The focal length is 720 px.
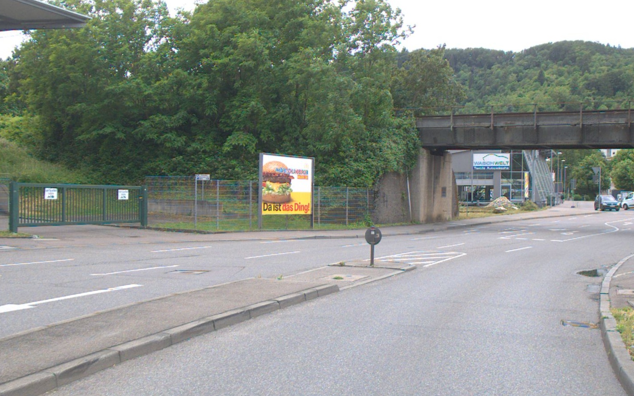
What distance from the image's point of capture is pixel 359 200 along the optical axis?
39.3 m

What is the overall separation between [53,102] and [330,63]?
1981 cm

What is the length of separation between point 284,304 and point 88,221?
80.5 ft

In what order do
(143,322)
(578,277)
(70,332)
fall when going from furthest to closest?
(578,277), (143,322), (70,332)

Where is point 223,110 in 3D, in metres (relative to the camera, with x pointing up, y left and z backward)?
(5.21, 5.87, -45.30)

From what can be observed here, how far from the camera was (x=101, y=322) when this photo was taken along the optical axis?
827cm

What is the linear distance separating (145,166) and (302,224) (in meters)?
11.4

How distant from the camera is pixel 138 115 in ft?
142

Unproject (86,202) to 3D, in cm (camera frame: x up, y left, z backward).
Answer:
(-25, 1248, -3935)

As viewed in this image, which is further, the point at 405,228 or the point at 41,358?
the point at 405,228

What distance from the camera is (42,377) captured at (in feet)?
18.9

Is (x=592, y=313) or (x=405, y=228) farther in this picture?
(x=405, y=228)

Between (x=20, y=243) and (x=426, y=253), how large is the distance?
12617mm

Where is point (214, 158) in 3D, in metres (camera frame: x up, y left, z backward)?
(2.09, 5.71, -40.64)

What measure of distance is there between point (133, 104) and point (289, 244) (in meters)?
18.8

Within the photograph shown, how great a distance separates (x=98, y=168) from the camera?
43990 mm

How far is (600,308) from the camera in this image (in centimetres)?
1153

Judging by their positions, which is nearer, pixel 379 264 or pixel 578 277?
pixel 578 277

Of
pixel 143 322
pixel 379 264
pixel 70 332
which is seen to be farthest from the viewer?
pixel 379 264

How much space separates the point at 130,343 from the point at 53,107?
149 feet

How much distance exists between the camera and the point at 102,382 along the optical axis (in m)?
6.19

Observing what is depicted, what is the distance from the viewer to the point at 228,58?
39.8 metres

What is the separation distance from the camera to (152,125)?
40799 millimetres
